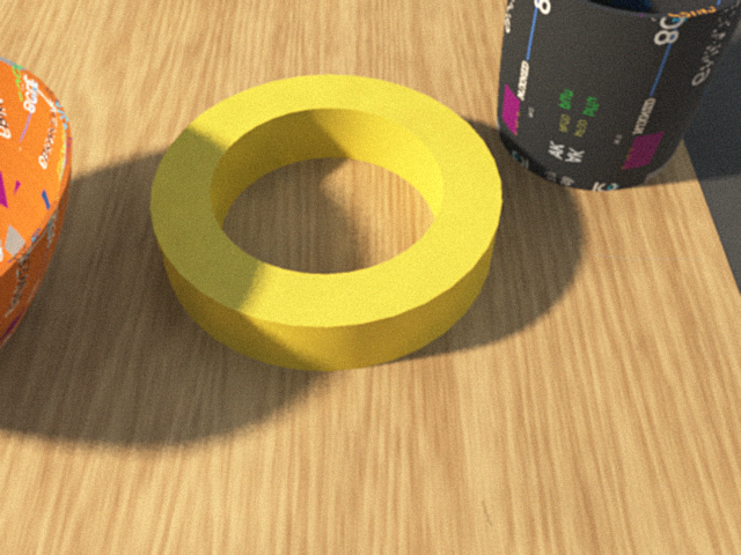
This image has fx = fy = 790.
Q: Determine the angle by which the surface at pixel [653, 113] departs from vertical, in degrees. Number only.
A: 2
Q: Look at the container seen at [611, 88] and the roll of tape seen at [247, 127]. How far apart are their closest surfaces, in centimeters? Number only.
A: 2.0
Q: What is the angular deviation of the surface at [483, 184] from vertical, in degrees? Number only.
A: 90
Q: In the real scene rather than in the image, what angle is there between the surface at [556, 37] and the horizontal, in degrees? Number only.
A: 89
